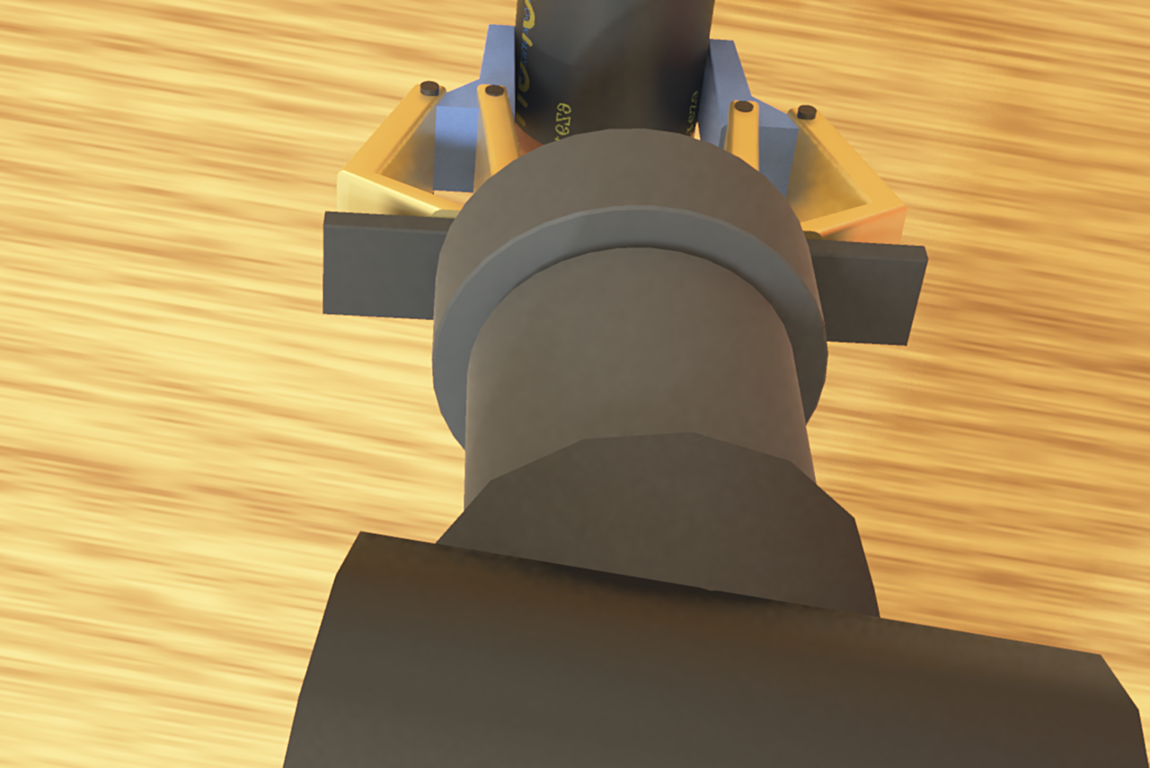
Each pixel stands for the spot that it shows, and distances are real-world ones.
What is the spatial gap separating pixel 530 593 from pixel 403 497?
386mm

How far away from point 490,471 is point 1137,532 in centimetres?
37.6

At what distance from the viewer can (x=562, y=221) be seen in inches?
14.56

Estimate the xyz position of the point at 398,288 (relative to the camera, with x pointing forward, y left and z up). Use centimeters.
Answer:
(41.4, 3.8, 2.1)

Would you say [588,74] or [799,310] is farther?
[588,74]

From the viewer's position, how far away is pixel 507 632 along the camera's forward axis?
263mm

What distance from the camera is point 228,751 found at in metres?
0.653

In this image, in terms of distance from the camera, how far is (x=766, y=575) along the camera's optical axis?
0.297 meters

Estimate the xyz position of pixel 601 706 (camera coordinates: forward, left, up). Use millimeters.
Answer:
(254, -4, -43)

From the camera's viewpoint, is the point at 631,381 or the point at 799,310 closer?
the point at 631,381

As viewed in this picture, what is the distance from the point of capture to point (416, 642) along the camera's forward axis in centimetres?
25.9

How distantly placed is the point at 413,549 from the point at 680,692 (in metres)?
0.050

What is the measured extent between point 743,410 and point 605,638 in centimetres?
8.5

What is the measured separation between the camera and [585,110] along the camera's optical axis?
1.532ft

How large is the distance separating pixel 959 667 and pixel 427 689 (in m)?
0.076

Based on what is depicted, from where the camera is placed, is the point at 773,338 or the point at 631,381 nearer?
the point at 631,381

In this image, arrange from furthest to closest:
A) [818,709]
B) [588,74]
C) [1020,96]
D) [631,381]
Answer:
[1020,96], [588,74], [631,381], [818,709]

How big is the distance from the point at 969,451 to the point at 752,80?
0.482 ft

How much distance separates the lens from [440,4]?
663 millimetres

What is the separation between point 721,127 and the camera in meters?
0.451

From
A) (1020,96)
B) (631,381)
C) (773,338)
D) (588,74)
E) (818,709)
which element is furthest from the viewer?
(1020,96)

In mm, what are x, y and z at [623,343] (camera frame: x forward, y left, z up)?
(347, -9, 7)

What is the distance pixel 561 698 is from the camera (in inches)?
10.03
